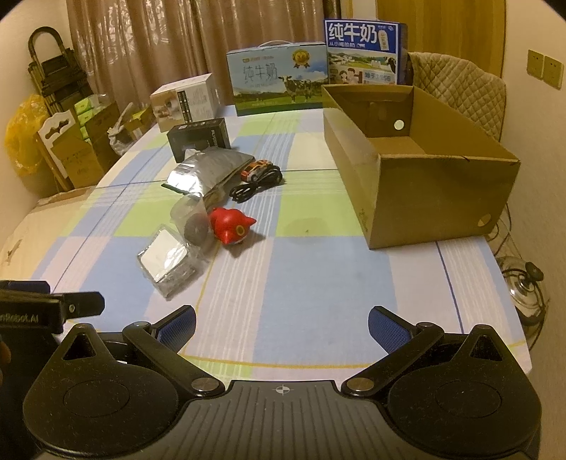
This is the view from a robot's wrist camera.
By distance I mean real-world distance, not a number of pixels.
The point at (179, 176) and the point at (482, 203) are 44.6 cm apart.
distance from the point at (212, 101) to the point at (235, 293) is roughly 65.2 cm
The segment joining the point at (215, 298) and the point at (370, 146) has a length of 24.0 cm.
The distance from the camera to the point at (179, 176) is 39.5 cm.
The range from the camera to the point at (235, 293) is 30.2 cm.
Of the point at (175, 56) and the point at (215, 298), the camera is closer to the point at (215, 298).
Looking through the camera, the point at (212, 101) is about 70.0 cm away.
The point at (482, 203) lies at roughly 26.9 cm from the camera.
